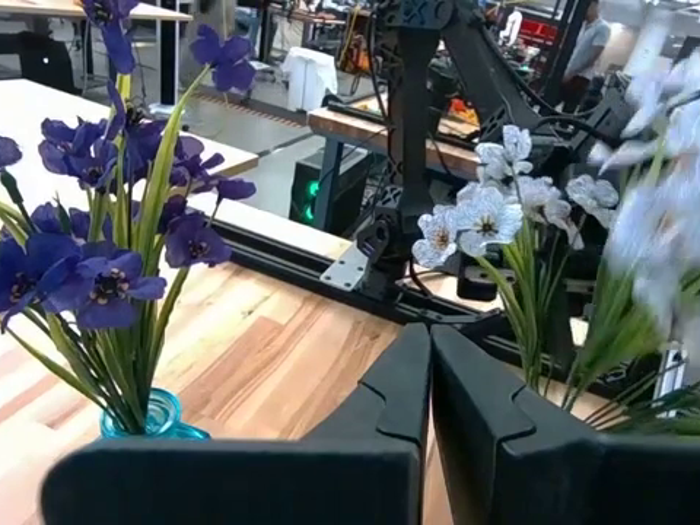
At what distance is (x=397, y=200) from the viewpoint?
614 mm

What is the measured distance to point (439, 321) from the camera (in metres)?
0.641

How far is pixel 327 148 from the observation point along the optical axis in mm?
1763

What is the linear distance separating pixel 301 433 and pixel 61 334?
0.286 metres

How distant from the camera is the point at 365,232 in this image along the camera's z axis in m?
0.669

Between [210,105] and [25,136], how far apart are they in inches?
150.94

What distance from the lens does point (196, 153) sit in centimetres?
24.6

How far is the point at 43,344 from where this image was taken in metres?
0.521

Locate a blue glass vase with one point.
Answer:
(140, 420)

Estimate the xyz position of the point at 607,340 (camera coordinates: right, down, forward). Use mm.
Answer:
(172, 52, 301)

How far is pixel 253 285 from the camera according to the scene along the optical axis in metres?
0.690

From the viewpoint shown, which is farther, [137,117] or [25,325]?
[25,325]

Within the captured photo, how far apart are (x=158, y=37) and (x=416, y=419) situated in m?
4.594

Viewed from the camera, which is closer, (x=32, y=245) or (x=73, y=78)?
(x=32, y=245)

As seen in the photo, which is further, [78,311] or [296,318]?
[296,318]

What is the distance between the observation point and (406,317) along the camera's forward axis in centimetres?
65.8

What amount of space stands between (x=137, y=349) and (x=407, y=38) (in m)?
0.426

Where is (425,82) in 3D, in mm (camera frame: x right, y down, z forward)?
(89, -212, 550)
